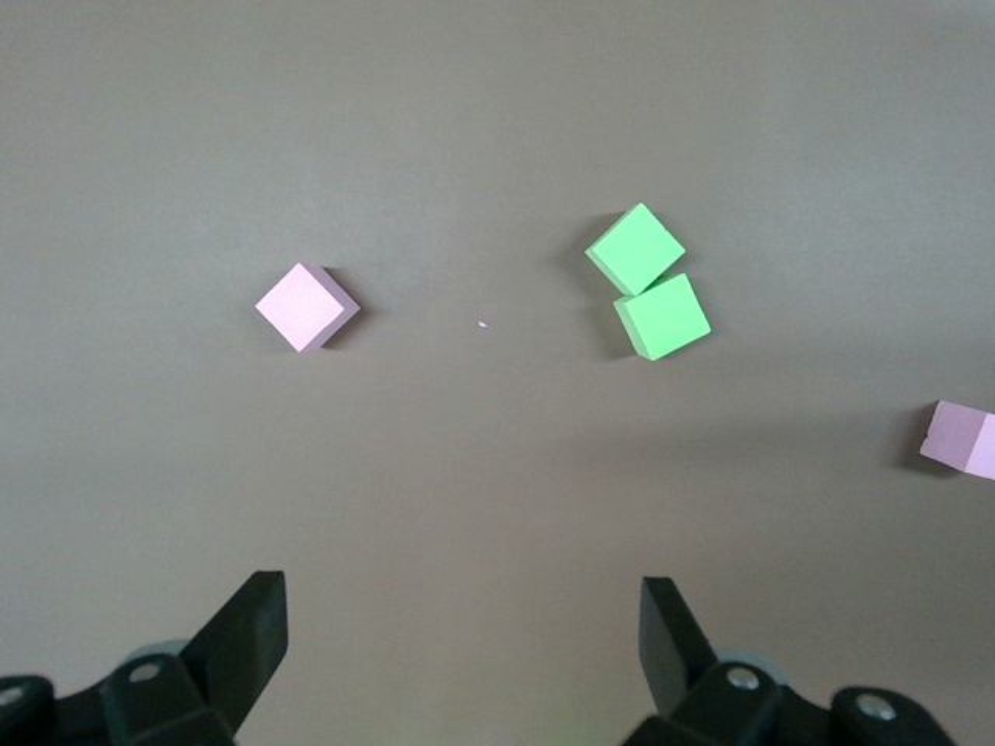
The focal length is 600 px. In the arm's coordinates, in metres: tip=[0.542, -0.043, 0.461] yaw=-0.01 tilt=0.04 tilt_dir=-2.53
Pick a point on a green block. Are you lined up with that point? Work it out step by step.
Green block: pixel (638, 249)
Where the gripper would land: (506, 390)
Error right in the image ≈ 0.125 m
Error up in the image ≈ 0.134 m
Image right, in the arm's axes = (cos(yaw), sin(yaw)) = (cos(-0.01), sin(-0.01)) = (1.000, -0.010)
Image up, in the arm's axes = (-sin(yaw), cos(yaw)) = (0.010, 1.000)
Move = error right × image right + error up × image up = 0.125 × (1.000, -0.010) + 0.134 × (0.010, 1.000) = (0.126, 0.133) m
Goal = tip + move = (0.542, -0.043) + (0.126, 0.133) = (0.668, 0.090) m
Length of the move = √(0.126² + 0.133²) = 0.183 m
Lined up (within 0.02 m)? 0.183 ≥ 0.02, so no
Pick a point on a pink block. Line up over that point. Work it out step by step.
Pink block: pixel (305, 303)
Where the gripper would land: (506, 390)
Error right in the image ≈ -0.178 m
Error up in the image ≈ 0.093 m
Image right, in the arm's axes = (cos(yaw), sin(yaw)) = (cos(-0.01), sin(-0.01)) = (1.000, -0.010)
Image up, in the arm's axes = (-sin(yaw), cos(yaw)) = (0.010, 1.000)
Move = error right × image right + error up × image up = -0.178 × (1.000, -0.010) + 0.093 × (0.010, 1.000) = (-0.177, 0.095) m
Goal = tip + move = (0.542, -0.043) + (-0.177, 0.095) = (0.365, 0.052) m
Length of the move = √((-0.177)² + 0.095²) = 0.201 m
Already lined up (within 0.02 m)? 0.201 ≥ 0.02, so no
